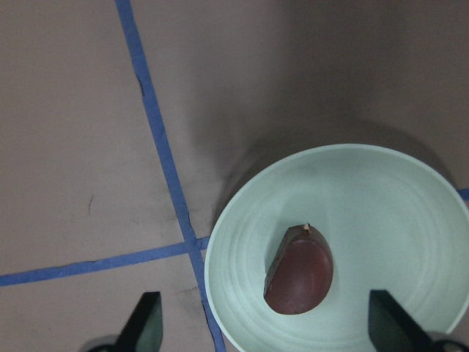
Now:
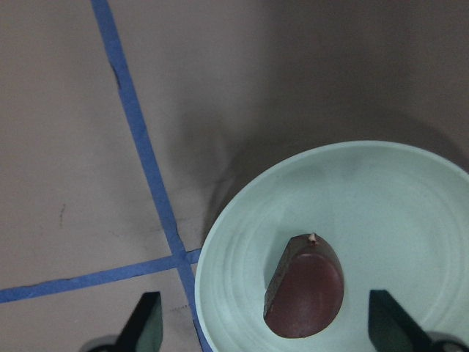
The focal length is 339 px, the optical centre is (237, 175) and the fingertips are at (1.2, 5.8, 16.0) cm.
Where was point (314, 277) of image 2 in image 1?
[307, 261]
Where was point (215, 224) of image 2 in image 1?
[222, 215]
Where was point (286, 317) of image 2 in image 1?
[283, 295]
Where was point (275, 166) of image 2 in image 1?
[275, 164]
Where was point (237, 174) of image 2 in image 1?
[243, 171]
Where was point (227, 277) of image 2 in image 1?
[232, 262]
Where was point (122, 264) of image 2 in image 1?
[140, 249]
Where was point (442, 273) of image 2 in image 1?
[422, 263]
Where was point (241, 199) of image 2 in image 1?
[244, 193]
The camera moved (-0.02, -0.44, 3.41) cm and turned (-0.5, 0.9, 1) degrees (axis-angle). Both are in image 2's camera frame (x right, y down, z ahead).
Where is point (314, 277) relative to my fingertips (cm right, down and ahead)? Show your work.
Same point in image 1: (307, 261)
Lens distortion: small
With the camera's turn undone = (307, 261) rotated by (0.5, -0.9, -1) degrees = (303, 256)
Disparity in y = 256 − 277 = -21 px
Pixels from centre = 256 − 175 = 81 px
Depth = (focal length × move down − pixels from centre × move ahead) / disparity = (339 × (-0.44) − 81 × 3.41) / (-21) = (-149.16 − 276.21) / (-21) = -425.37 / (-21) = 20.3 cm
Right of the camera = (x − centre x) × depth / focal length = (314 − 237) × 20.3 / 339 = 4.6 cm
Down from the camera = (y − centre y) × depth / focal length = (277 − 175) × 20.3 / 339 = 6.1 cm
Offset = (right, down, depth) − fingertips = (4.6, 6.1, 20.3) − (1.2, 5.8, 16.0) = (3.4, 0.3, 4.3) cm
If I closed now, would that point be between the fingertips? no
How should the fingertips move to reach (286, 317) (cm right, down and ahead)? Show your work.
Same point in image 1: (283, 295)
Lens distortion: small
With the camera's turn undone = (283, 295) rotated by (0.5, -0.9, -1) degrees = (280, 291)
Disparity in y = 291 − 317 = -26 px
Pixels from centre = 291 − 175 = 116 px
Depth = (focal length × move down − pixels from centre × move ahead) / disparity = (339 × (-0.44) − 116 × 3.41) / (-26) = (-149.16 − 395.56) / (-26) = -544.72 / (-26) = 21.0 cm
Right of the camera = (x − centre x) × depth / focal length = (286 − 237) × 21.0 / 339 = 3.0 cm
Down from the camera = (y − centre y) × depth / focal length = (317 − 175) × 21.0 / 339 = 8.8 cm
Offset = (right, down, depth) − fingertips = (3.0, 8.8, 21.0) − (1.2, 5.8, 16.0) = (1.8, 3.0, 5.0) cm
If I closed now, would that point be between the fingertips? no
